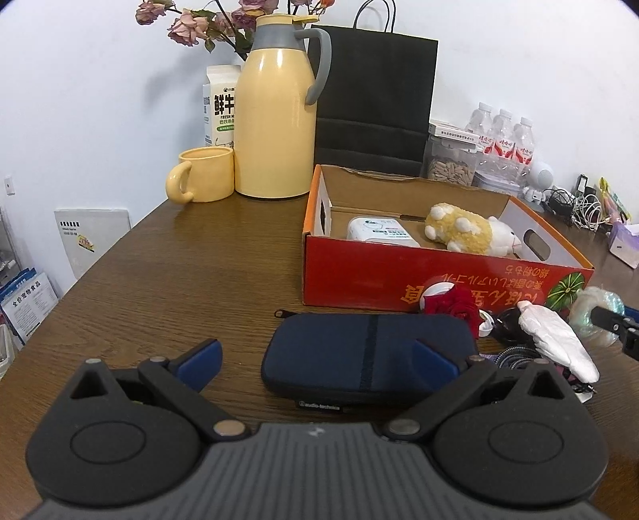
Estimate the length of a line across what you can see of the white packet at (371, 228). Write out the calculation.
Physical size ~ 6.7 cm
Opposite edges: (348, 226), (408, 233)
Size in pixels = sqrt((408 - 348)**2 + (233 - 226)**2) = 60 px
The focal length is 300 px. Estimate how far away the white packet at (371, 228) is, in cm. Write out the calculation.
Distance = focal length * physical size / size in pixels = 300 * 6.7 / 60 = 33.5 cm
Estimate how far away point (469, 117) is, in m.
0.60
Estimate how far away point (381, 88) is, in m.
0.50
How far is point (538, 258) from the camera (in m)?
0.34
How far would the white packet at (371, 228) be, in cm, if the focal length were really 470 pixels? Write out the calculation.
Distance = focal length * physical size / size in pixels = 470 * 6.7 / 60 = 52.5 cm
